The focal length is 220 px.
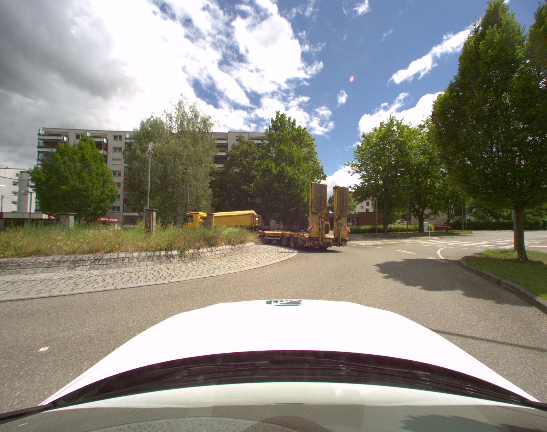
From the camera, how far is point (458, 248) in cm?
1337

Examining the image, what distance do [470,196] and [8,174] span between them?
99.2 metres

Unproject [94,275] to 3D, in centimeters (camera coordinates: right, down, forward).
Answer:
(-448, 147, 576)

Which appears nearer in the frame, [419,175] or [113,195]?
[113,195]

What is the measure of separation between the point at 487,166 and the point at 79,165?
28964 mm

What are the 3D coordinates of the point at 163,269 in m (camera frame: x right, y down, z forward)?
(-3.04, 1.47, 6.29)

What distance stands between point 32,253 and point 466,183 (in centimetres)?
1488

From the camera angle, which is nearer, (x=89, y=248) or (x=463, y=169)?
(x=89, y=248)

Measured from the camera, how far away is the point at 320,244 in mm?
11074

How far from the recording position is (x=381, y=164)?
2915cm

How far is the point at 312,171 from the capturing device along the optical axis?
30252 millimetres

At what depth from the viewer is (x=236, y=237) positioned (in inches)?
390

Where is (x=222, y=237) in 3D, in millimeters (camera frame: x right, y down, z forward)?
(-2118, 869, 9363)

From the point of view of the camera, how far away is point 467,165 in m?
8.38

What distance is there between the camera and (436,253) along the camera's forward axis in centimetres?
1101

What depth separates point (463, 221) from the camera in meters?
46.6

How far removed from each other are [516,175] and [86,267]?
13363mm

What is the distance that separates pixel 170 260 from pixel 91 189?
20122mm

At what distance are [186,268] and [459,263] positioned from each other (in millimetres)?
9611

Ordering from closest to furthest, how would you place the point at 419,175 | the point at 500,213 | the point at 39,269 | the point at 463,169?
the point at 39,269
the point at 463,169
the point at 419,175
the point at 500,213

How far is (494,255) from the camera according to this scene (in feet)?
29.4

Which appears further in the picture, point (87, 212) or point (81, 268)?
point (87, 212)

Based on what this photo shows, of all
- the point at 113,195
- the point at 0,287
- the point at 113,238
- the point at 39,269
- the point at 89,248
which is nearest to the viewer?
the point at 0,287
